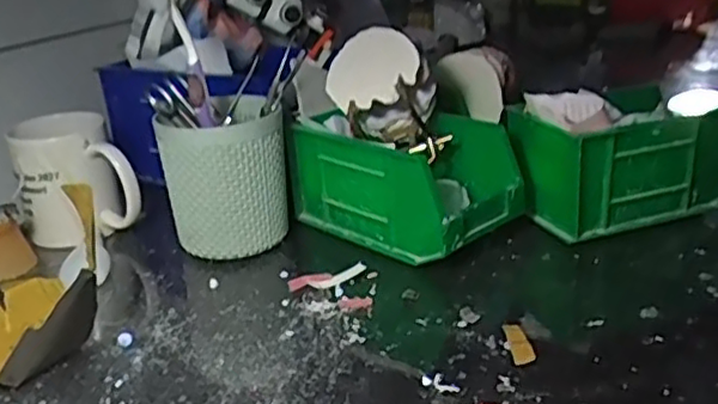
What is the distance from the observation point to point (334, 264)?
1.818ft

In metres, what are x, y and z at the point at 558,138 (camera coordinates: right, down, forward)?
(0.148, -0.047, 0.541)

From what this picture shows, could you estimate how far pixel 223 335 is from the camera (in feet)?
1.539

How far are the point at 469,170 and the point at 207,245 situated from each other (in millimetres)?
215

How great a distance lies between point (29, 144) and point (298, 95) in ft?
0.722

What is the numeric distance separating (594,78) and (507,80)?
931 mm

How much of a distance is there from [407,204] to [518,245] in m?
0.095

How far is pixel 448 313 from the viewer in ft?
1.548

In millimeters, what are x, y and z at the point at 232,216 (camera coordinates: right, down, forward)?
(-95, 11, 549)

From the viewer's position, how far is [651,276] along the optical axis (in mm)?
497

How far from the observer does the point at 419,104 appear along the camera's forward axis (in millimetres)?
569

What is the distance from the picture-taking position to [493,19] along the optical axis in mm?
1408

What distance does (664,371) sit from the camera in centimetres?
40.3

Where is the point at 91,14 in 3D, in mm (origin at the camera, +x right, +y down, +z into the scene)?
(-396, -277, 1079)

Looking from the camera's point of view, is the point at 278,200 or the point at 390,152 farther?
the point at 278,200

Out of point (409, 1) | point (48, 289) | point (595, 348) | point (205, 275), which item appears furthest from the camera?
point (409, 1)

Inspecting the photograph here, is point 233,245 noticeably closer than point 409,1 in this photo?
Yes

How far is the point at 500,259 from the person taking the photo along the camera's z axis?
0.537m

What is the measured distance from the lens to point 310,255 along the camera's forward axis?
0.576m

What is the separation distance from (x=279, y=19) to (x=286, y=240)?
7.83 inches

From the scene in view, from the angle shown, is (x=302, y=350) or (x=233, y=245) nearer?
(x=302, y=350)

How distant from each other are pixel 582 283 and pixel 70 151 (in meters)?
0.406

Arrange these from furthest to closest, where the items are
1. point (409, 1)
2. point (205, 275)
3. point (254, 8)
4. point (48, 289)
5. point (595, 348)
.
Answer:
point (409, 1) > point (254, 8) > point (205, 275) > point (48, 289) > point (595, 348)
